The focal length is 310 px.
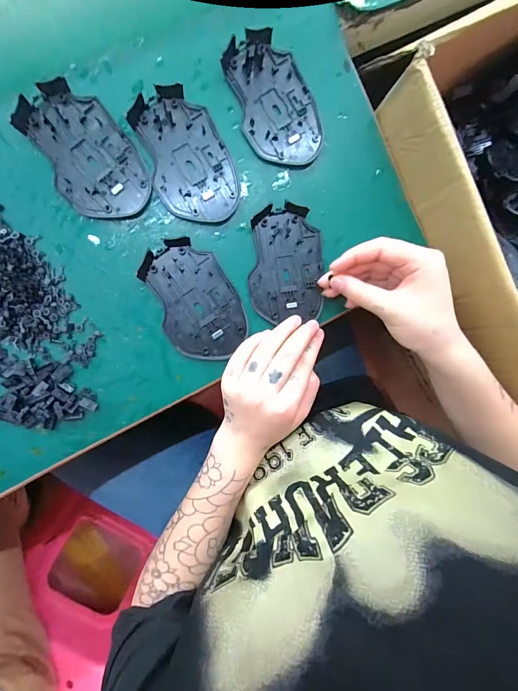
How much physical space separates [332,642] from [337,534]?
2.77 inches

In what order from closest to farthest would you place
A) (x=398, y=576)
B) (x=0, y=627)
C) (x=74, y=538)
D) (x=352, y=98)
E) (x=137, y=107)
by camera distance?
(x=398, y=576) < (x=137, y=107) < (x=352, y=98) < (x=0, y=627) < (x=74, y=538)

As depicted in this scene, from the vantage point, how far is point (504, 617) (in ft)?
0.504

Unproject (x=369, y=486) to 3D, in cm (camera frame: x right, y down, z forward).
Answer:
(9.1, 11.6, 25.9)

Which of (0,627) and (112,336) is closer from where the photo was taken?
(112,336)

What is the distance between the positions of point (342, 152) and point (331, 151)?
1.2cm

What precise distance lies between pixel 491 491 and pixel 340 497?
105 millimetres

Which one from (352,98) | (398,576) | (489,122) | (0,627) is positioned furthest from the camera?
(0,627)

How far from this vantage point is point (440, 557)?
0.187 m

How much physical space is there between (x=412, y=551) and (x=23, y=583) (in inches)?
26.68

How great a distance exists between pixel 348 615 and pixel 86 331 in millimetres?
287

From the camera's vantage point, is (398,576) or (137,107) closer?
(398,576)

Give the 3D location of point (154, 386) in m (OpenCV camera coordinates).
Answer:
(-0.100, 0.039, 0.302)

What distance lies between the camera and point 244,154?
29.3 cm

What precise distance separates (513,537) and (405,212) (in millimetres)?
283

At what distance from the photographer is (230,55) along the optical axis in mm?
280

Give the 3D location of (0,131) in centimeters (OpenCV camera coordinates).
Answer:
(-21.5, -17.8, 26.2)

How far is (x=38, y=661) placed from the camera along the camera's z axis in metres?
0.505

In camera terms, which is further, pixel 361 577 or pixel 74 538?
pixel 74 538

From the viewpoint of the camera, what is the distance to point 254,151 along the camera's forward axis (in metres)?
0.294

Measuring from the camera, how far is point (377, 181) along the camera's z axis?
12.55 inches

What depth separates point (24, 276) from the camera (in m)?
0.266

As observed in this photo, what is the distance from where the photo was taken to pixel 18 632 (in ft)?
1.655
